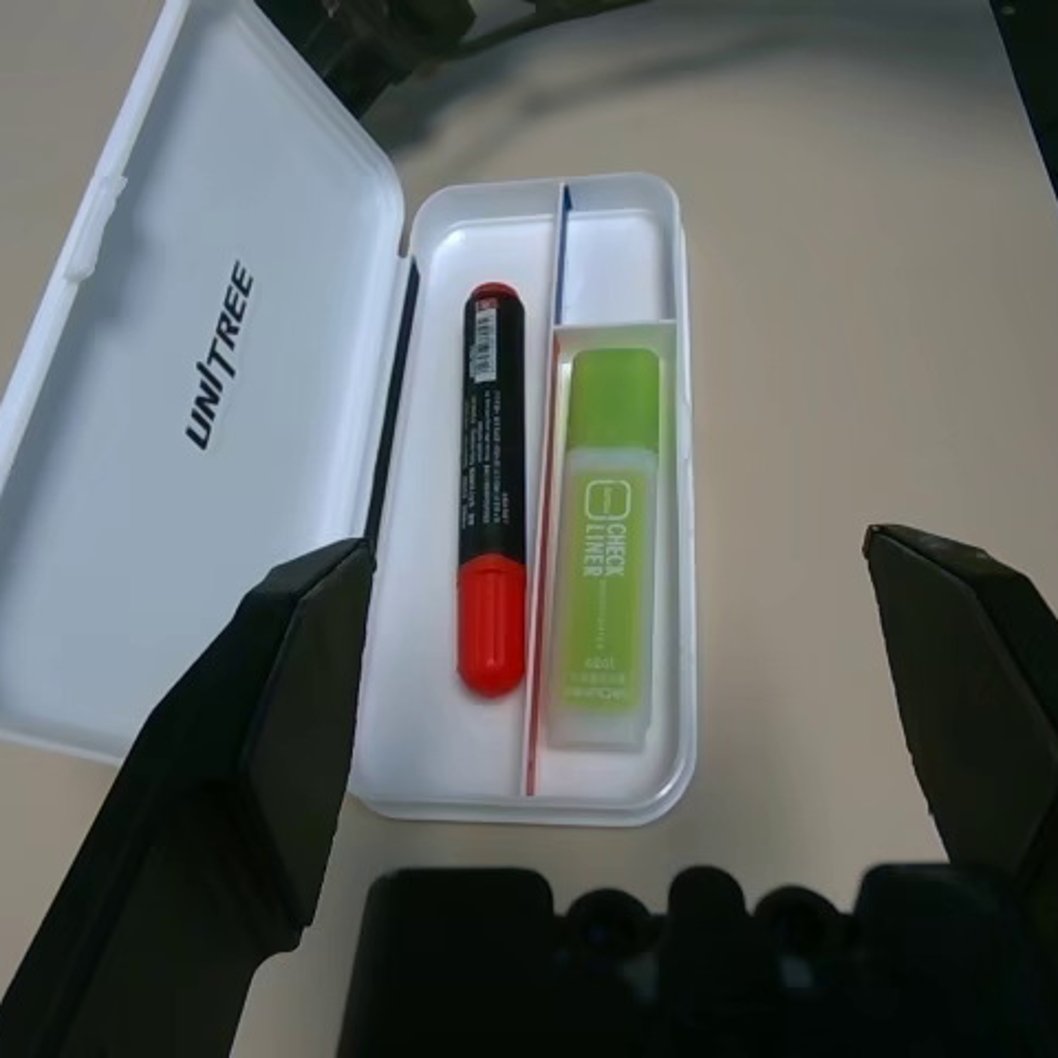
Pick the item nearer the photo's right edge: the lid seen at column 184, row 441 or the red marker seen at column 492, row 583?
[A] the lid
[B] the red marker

B

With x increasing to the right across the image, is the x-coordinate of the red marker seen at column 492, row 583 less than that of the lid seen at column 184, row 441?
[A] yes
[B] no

B

